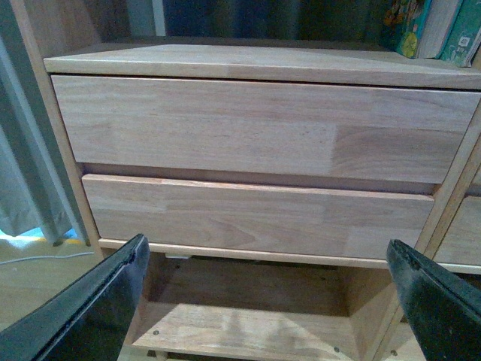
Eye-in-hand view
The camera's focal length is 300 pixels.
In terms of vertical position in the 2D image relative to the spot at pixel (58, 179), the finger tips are further down.
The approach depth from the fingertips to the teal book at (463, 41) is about 349mm.
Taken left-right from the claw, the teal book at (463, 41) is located 281mm right.
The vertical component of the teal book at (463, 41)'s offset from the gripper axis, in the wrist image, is 37mm up.
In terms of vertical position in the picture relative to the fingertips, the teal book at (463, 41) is further up.
